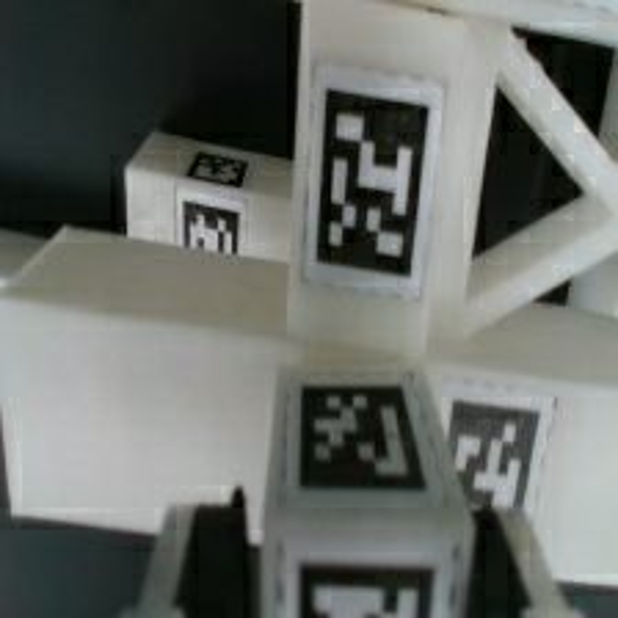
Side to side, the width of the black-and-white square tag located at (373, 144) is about 1 in.
